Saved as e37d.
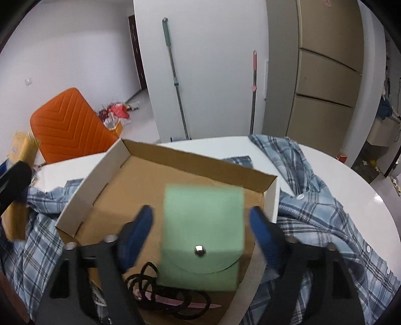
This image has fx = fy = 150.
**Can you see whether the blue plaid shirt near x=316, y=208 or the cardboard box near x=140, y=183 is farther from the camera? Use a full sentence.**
Between the blue plaid shirt near x=316, y=208 and the cardboard box near x=140, y=183, the object deeper in the scene is the cardboard box.

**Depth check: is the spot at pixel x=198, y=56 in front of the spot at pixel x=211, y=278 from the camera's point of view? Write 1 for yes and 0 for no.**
0

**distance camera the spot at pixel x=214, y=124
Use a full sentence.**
The spot at pixel x=214, y=124 lies at roughly 130.0 cm from the camera.

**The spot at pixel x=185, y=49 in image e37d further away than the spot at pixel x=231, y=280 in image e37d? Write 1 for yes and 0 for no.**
1

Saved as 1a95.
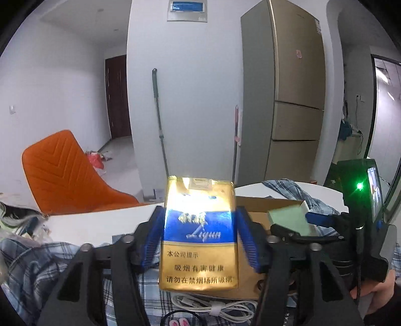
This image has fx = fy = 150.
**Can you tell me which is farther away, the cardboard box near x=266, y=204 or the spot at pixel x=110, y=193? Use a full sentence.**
Of the cardboard box near x=266, y=204 and the spot at pixel x=110, y=193, the one sitting further away is the spot at pixel x=110, y=193.

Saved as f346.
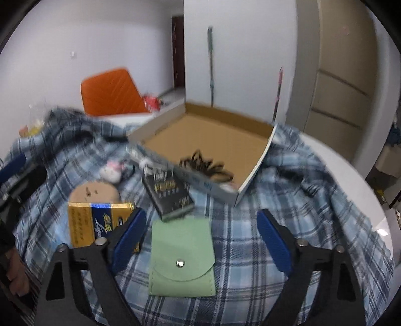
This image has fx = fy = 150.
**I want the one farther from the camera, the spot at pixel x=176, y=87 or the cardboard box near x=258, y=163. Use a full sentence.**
Between the spot at pixel x=176, y=87 and the cardboard box near x=258, y=163, the object deeper in the scene is the spot at pixel x=176, y=87.

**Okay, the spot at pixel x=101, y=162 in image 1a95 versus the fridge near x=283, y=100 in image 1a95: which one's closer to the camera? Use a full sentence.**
In the comparison between the spot at pixel x=101, y=162 in image 1a95 and the fridge near x=283, y=100 in image 1a95, the closer to the camera is the fridge near x=283, y=100 in image 1a95.

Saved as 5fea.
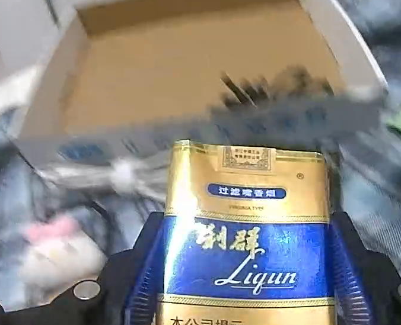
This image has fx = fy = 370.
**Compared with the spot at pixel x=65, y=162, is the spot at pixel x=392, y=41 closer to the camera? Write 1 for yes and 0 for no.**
0

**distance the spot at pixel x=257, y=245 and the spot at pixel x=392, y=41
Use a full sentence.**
As the crow flies, the spot at pixel x=257, y=245 to the spot at pixel x=392, y=41 is 27.1 cm.

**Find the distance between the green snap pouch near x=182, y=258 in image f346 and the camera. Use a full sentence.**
The green snap pouch near x=182, y=258 in image f346 sits 14.4 cm from the camera.

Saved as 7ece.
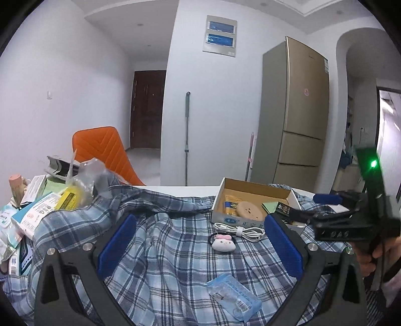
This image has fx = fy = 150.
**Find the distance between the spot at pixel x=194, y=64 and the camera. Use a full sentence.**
The picture puts the spot at pixel x=194, y=64 at a depth of 121.1 cm.

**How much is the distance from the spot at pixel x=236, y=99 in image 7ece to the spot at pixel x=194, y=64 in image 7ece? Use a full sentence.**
The real-world distance between the spot at pixel x=236, y=99 in image 7ece and the spot at pixel x=194, y=64 in image 7ece is approximately 52.9 cm.

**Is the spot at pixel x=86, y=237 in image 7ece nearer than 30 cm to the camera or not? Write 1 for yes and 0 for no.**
1

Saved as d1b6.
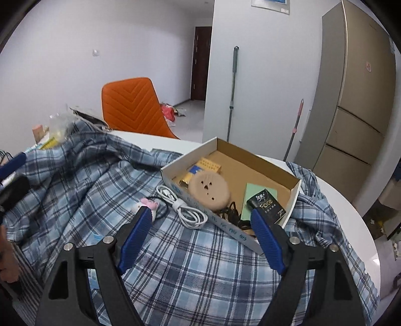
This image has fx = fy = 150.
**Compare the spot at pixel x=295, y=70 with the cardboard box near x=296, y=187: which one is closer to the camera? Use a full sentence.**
Of the cardboard box near x=296, y=187 and the spot at pixel x=295, y=70, the one nearer the lens is the cardboard box near x=296, y=187.

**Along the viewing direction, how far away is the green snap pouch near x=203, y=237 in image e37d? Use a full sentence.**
The distance between the lens and the green snap pouch near x=203, y=237 in image e37d is 14.5 cm.

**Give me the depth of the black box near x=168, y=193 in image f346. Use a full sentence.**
The camera sees the black box near x=168, y=193 in image f346 at a depth of 18.7 cm.

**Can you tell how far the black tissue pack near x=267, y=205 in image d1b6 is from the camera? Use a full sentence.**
Measured from the camera, the black tissue pack near x=267, y=205 in image d1b6 is 24.7 cm away.

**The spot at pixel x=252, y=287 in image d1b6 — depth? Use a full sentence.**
Relative to the camera, the spot at pixel x=252, y=287 in image d1b6 sits at a depth of 16.2 cm.

